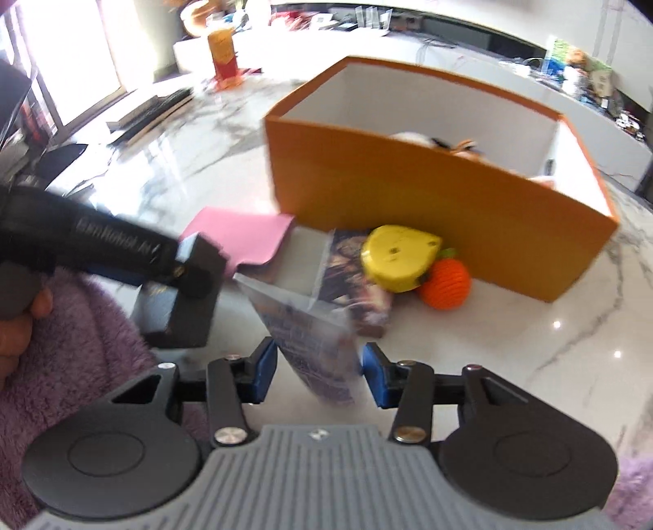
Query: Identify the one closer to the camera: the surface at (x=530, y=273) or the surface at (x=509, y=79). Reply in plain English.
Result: Of the two, the surface at (x=530, y=273) and the surface at (x=509, y=79), the one nearest the camera is the surface at (x=530, y=273).
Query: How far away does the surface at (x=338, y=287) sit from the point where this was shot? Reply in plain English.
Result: Relative to the camera, the surface at (x=338, y=287) sits at a depth of 23 cm.
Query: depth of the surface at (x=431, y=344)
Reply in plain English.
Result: The surface at (x=431, y=344) appears at a camera distance of 22 cm.
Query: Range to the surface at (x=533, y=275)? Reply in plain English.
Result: Relative to the camera, the surface at (x=533, y=275) sits at a depth of 22 cm.
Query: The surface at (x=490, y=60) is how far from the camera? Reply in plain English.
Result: The depth of the surface at (x=490, y=60) is 115 cm.
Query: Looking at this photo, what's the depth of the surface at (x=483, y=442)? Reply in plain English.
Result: The surface at (x=483, y=442) appears at a camera distance of 5 cm.
